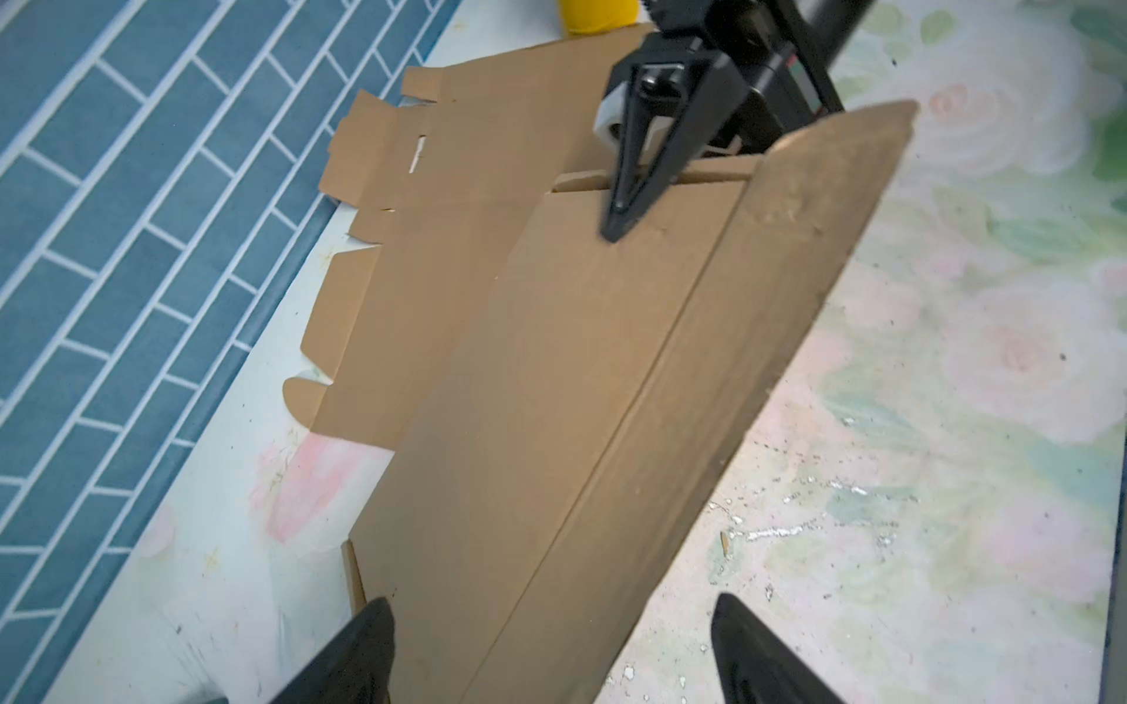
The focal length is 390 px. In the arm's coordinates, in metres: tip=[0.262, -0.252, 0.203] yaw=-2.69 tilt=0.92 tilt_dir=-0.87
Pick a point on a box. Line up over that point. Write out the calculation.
Box: pixel (561, 370)
Where the gripper would land: (634, 585)
Gap right in the picture: about -0.014 m
Gap up in the picture: about 0.093 m
Picture right, in the arm's axes = (cos(yaw), sin(yaw)) = (cos(-2.69), sin(-2.69)) = (-0.900, -0.436)
Picture up, in the arm's axes = (-sin(yaw), cos(yaw)) = (0.436, -0.900)
Move = gap right * picture right + gap up * picture up = -0.014 * (-0.900, -0.436) + 0.093 * (0.436, -0.900) = (0.053, -0.078) m
New position = tip + move = (0.262, -0.252) + (0.053, -0.078) = (0.315, -0.330) m
Distance to move = sqrt(0.053^2 + (-0.078)^2) = 0.094 m
Already lined up (within 0.02 m)? 0.094 >= 0.02, so no
